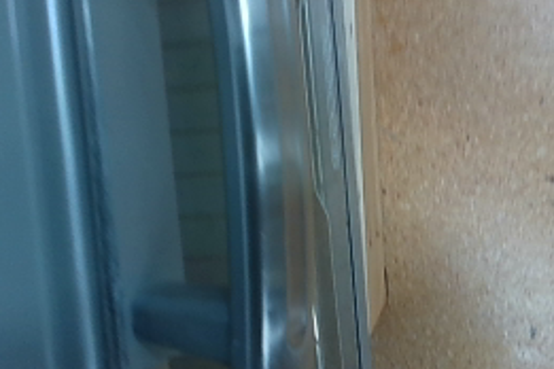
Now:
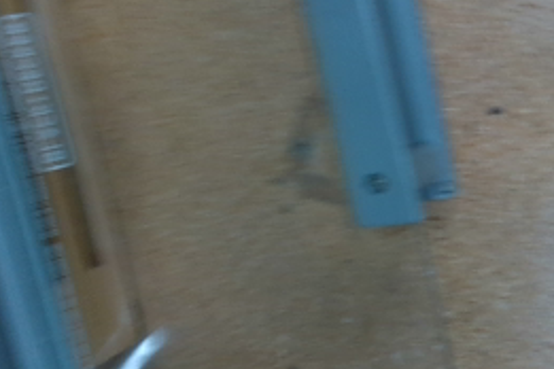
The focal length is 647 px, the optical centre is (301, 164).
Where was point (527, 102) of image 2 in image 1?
out of view
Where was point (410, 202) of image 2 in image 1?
out of view
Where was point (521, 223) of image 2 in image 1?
out of view
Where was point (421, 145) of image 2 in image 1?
out of view
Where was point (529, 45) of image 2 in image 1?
out of view
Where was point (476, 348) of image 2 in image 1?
out of view
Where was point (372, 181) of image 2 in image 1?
out of view
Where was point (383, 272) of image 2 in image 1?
out of view
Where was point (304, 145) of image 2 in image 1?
out of view
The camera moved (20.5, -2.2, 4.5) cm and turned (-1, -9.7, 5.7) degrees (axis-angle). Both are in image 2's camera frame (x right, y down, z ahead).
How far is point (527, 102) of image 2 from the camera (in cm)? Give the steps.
Same point in image 1: out of view, so can't triangulate
Depth by eye ≈ 23.9 cm
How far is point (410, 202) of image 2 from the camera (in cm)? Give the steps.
Same point in image 1: out of view, so can't triangulate
Depth by eye ≈ 20.0 cm
